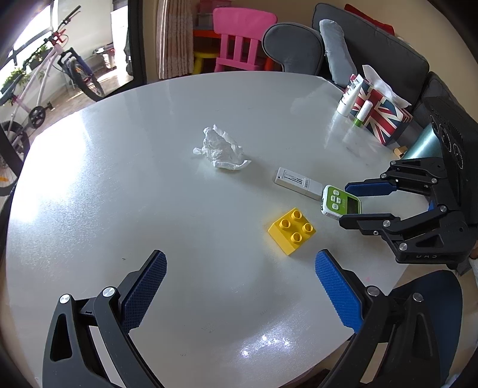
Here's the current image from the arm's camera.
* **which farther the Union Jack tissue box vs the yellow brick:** The Union Jack tissue box
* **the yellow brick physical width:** 3.6 centimeters
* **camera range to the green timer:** 16.6 centimeters
